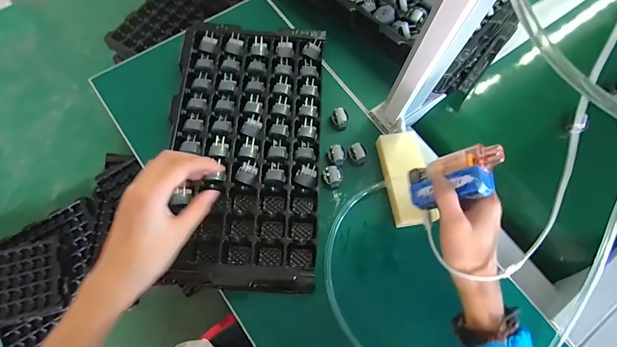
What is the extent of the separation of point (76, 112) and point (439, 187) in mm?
1377

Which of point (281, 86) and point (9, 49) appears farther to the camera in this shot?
point (9, 49)

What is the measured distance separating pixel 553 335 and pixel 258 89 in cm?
46.8

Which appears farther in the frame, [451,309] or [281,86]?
[281,86]

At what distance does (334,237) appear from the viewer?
42.1 centimetres

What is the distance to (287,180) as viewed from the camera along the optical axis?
42.0 cm

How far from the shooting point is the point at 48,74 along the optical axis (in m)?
1.476

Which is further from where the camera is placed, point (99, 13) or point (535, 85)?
point (99, 13)

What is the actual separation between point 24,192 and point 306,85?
4.047 feet

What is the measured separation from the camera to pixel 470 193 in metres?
0.311

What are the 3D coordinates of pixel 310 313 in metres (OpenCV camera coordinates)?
(0.002, 0.182, 0.437)

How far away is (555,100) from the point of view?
0.456 meters

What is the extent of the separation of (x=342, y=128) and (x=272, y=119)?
0.099 meters

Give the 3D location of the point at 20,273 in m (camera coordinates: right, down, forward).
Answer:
(-0.879, 0.305, 1.027)

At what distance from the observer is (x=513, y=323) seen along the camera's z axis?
30.6 cm

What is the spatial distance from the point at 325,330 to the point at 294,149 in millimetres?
234

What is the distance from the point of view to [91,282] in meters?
0.288

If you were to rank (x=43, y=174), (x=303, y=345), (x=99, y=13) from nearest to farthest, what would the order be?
(x=303, y=345) < (x=43, y=174) < (x=99, y=13)

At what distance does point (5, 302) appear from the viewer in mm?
995

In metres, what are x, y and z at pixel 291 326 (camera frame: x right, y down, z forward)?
(-0.022, 0.196, 0.432)

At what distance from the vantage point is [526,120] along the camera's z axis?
1.593 ft

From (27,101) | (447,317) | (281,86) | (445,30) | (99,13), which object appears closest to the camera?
(445,30)

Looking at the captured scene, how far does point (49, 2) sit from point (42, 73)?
32.4 centimetres
